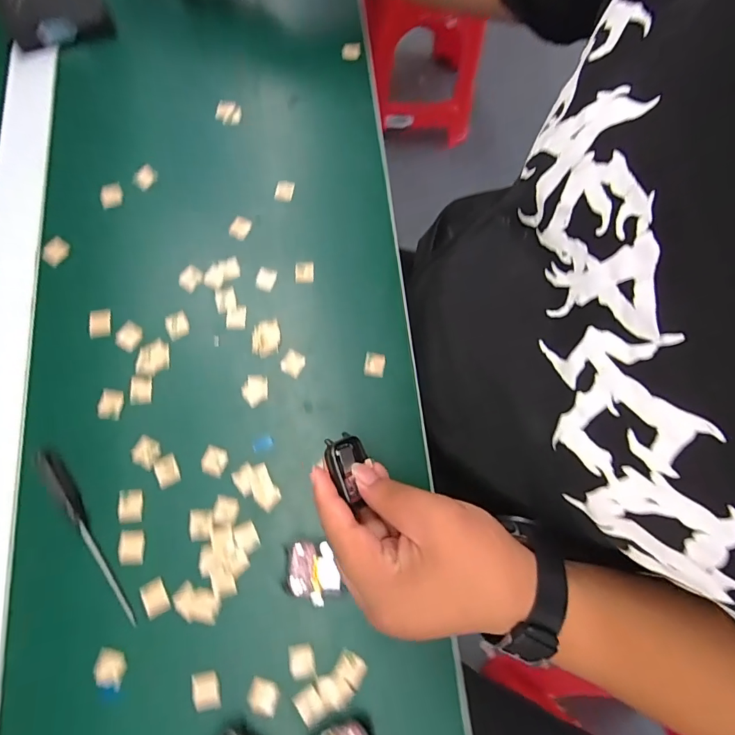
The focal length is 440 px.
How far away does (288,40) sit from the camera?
497mm

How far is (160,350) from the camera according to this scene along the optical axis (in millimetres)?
353

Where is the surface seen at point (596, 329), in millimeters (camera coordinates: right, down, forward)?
(127, -21, 242)

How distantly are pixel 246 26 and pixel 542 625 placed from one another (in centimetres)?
61.6

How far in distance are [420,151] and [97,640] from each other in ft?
4.369

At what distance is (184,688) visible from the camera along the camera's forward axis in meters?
0.295

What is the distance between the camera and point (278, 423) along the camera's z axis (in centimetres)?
34.3

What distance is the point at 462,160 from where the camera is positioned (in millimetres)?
1331

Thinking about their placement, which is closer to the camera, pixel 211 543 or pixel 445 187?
pixel 211 543

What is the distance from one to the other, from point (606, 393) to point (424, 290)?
8.50 inches

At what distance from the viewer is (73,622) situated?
30.4cm

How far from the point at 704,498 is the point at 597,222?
0.476 ft

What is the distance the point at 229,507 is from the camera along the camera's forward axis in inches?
12.83

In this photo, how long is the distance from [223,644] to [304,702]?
6.6cm

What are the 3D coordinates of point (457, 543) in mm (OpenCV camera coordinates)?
(50, 97, 243)

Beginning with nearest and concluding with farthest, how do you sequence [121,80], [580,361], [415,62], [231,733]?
[580,361] → [231,733] → [121,80] → [415,62]

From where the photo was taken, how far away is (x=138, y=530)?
319 millimetres

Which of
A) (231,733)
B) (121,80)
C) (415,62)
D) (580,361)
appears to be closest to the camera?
(580,361)

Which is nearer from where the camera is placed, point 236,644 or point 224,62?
point 236,644

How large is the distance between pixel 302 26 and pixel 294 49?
1.00 inches

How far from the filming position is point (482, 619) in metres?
0.237

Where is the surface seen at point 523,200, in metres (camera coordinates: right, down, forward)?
(0.108, -0.115, 0.300)

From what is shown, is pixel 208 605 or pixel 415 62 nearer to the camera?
pixel 208 605
